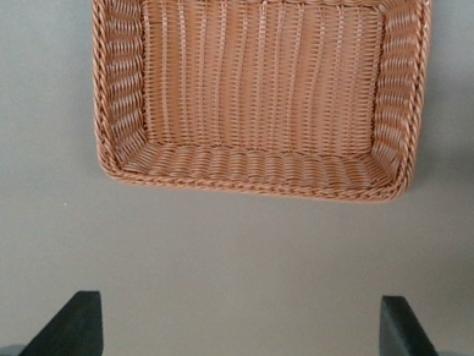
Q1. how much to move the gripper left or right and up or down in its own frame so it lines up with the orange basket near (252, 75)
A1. 1.3 centimeters to the left, 10.5 centimeters up

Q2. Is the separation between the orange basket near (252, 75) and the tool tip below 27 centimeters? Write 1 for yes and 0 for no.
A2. 0

